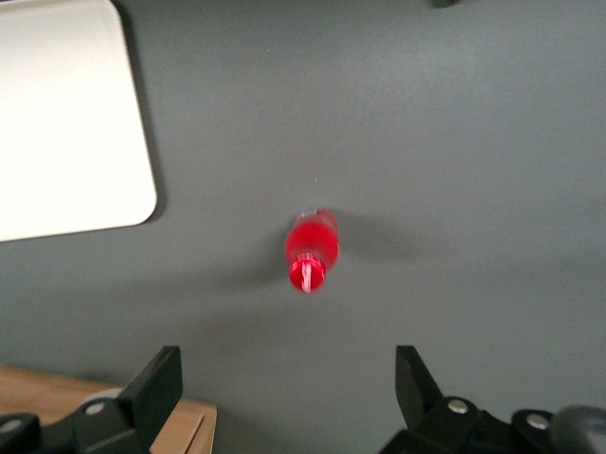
- checking depth order, the tray seen at (66, 123) or the coke bottle seen at (311, 248) nearer the camera?
- the coke bottle
- The spot at (379, 160) is how far from the coke bottle seen at (311, 248)? Round it.
- 18 centimetres
- How far does the spot at (351, 170) lie from the point of view of this shot? Round it.
- 42 centimetres
- How much farther from the camera is the spot at (27, 57) than the spot at (135, 391)? Round it.
- 30 centimetres
- Please estimate how far the tray seen at (66, 123) lies from the spot at (135, 391). Round it.
- 42 centimetres
- The spot at (226, 43) — depth? Round it.
- 40 centimetres
- From the spot at (23, 187), how far is the spot at (252, 133)? Round it.
- 29 centimetres
- If I'm looking through this camera, how far away is the spot at (379, 160)? Round it.
- 42 centimetres
